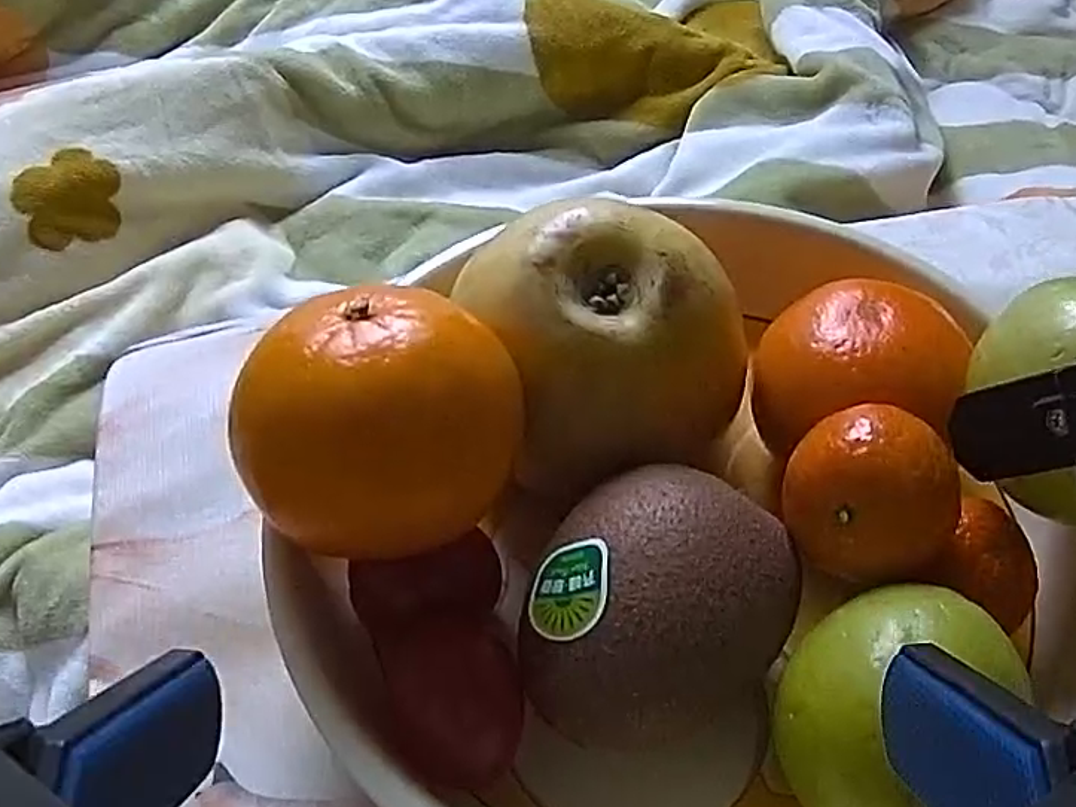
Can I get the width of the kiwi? ~4.9 cm
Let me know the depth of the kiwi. ~20.4 cm
